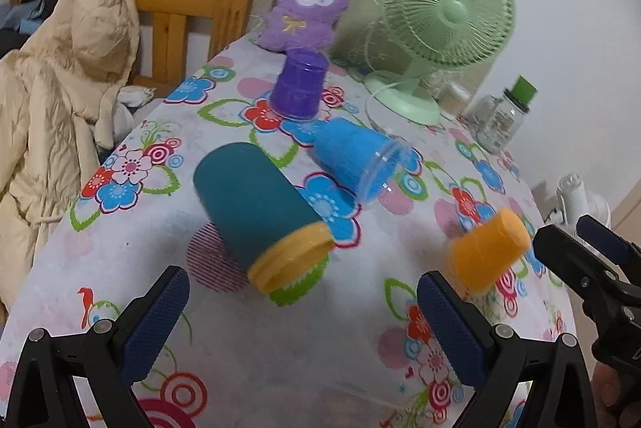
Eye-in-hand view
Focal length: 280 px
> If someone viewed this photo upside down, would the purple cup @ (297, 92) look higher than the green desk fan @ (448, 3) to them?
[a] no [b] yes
b
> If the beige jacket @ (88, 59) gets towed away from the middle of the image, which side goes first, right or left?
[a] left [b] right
a
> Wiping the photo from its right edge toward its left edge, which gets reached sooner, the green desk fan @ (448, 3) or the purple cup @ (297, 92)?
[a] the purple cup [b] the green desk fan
b
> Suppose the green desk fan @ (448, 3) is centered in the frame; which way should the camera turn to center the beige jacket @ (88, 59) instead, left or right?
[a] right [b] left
b
